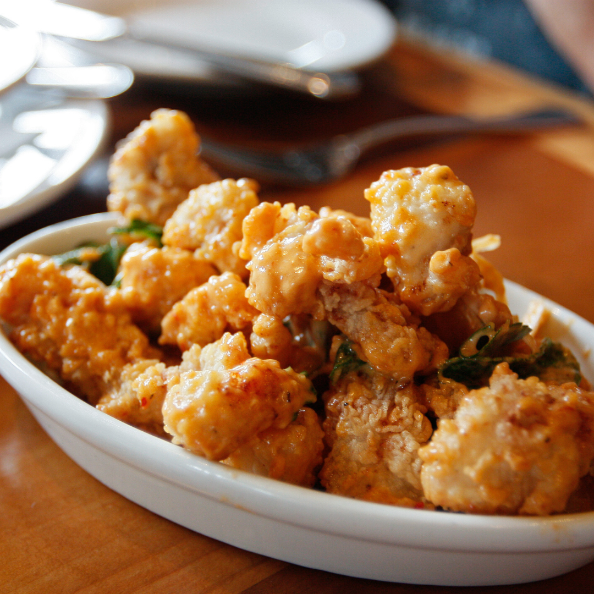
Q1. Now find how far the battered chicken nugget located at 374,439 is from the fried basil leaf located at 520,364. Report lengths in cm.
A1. 5.0

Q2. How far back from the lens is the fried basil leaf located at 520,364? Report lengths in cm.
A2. 26.6

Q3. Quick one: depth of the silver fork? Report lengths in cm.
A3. 50.1

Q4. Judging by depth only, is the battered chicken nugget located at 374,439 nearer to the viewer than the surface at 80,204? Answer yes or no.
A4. Yes.

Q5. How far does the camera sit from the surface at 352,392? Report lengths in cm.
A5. 25.4

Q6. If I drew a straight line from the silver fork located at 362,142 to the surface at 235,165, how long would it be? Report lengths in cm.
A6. 7.4

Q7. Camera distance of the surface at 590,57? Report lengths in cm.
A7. 60.0

